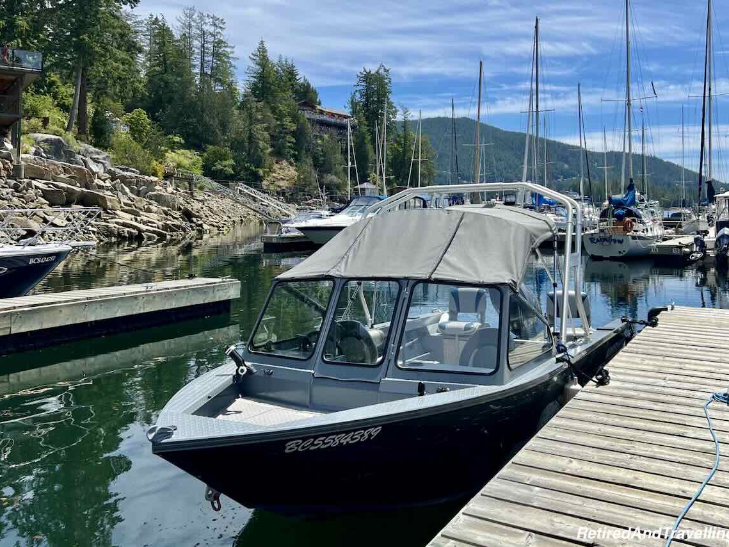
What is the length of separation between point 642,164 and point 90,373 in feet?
162

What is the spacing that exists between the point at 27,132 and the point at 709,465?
166ft

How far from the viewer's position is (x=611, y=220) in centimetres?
3644

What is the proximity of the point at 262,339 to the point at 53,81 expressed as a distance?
61398 mm

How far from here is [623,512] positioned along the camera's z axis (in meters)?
4.69

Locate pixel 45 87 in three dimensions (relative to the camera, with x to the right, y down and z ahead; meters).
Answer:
(-27.76, -16.17, 59.00)

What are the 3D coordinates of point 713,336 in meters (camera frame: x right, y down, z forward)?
(5.65, 1.02, 10.79)

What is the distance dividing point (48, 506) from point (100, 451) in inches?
60.6

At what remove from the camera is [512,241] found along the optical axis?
24.3 feet

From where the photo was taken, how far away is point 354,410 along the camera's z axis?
591cm

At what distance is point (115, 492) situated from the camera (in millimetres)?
7293

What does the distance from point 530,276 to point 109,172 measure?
1795 inches

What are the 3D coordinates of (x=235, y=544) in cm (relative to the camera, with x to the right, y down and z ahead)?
(-120, 253, 629)

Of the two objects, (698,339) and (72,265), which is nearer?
(698,339)

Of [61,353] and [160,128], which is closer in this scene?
[61,353]

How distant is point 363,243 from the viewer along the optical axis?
25.6ft

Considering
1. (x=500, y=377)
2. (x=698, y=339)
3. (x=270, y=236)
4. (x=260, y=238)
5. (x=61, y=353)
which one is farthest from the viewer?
(x=260, y=238)

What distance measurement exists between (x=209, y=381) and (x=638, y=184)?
68.2 metres

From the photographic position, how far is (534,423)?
7.21 meters

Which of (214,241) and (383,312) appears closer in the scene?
(383,312)

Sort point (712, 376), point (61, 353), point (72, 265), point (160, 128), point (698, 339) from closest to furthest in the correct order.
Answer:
point (712, 376) → point (698, 339) → point (61, 353) → point (72, 265) → point (160, 128)

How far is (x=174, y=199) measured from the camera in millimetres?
52471

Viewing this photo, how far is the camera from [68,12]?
52.9 metres
